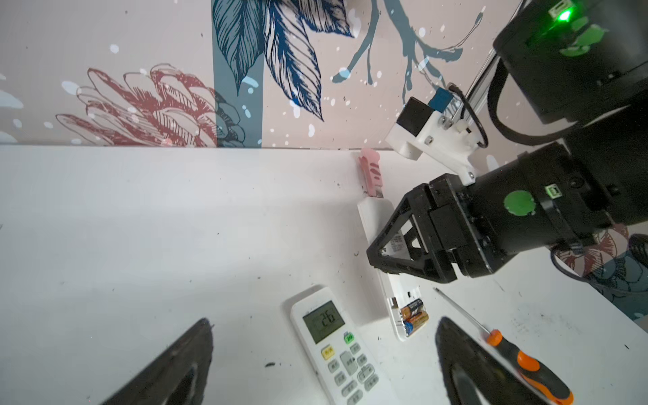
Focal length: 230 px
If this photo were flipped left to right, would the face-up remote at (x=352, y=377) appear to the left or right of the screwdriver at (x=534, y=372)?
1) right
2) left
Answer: 1)
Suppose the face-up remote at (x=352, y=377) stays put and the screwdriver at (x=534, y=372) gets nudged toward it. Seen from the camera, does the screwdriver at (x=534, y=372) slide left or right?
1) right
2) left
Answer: 2)
